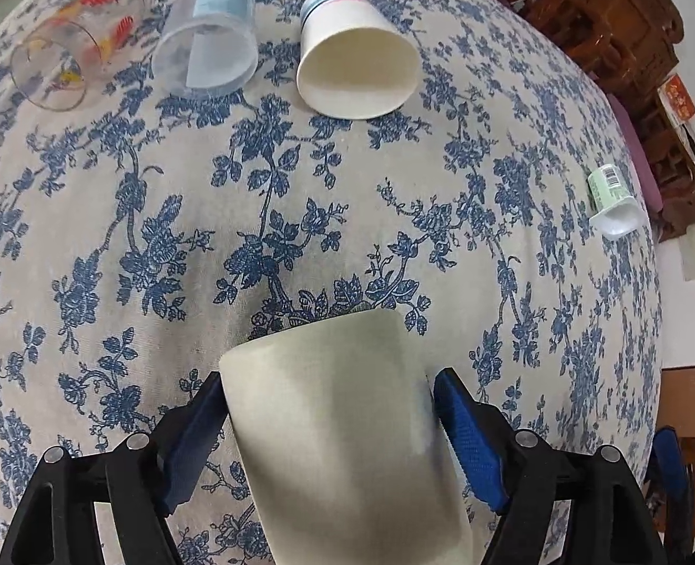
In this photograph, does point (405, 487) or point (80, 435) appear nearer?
point (405, 487)

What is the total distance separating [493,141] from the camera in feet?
0.758

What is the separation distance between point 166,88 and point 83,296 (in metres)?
0.130

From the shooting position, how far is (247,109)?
0.534ft

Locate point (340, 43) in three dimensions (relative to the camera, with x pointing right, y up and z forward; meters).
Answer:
(-0.002, 0.119, 0.129)

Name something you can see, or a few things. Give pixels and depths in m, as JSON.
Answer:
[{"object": "cream cup", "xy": [344, 453], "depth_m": 0.078}]

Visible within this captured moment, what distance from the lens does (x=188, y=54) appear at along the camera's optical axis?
0.135 meters

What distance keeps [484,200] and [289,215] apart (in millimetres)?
140

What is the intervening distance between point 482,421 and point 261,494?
6.8cm

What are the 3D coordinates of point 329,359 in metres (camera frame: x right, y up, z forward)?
(-0.005, -0.021, 0.088)

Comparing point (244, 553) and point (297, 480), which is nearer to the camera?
point (297, 480)

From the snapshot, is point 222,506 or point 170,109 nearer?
point 222,506

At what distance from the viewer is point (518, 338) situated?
195 millimetres

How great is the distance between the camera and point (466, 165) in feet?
0.696

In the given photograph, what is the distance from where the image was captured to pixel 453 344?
0.586ft

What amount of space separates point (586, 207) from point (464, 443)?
12.82 inches

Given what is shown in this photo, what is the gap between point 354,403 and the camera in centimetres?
8.4

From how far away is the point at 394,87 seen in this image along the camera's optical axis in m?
0.167
